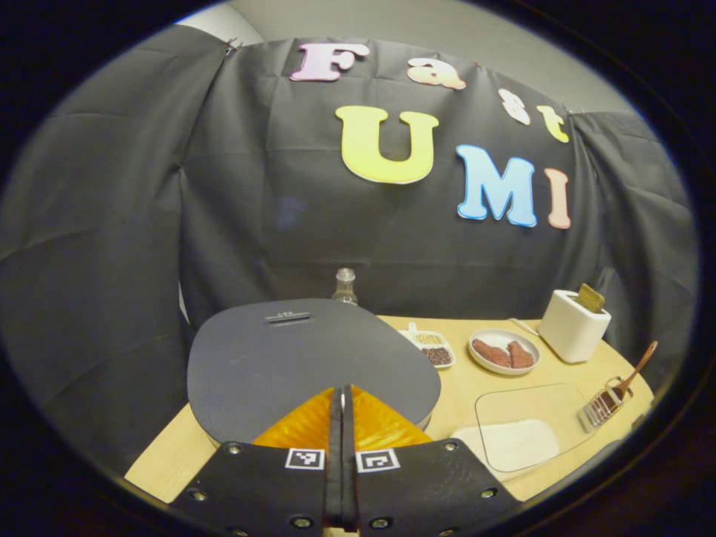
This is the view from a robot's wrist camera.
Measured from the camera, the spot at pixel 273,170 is 68.2 cm away.
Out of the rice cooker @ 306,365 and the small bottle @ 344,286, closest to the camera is the rice cooker.
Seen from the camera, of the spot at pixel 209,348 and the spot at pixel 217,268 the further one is the spot at pixel 217,268.
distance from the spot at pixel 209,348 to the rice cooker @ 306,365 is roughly 9.7 cm
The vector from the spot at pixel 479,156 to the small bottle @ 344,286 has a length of 69.9 cm.
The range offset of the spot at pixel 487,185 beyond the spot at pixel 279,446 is 63.1 cm.
